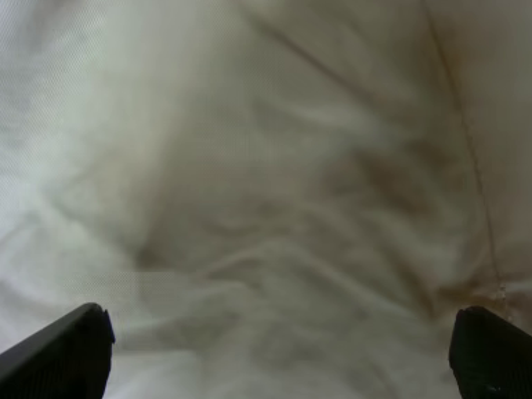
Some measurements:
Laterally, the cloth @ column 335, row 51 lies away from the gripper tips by 1.5 cm right.
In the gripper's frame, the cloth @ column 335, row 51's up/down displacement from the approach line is 4.8 cm up.
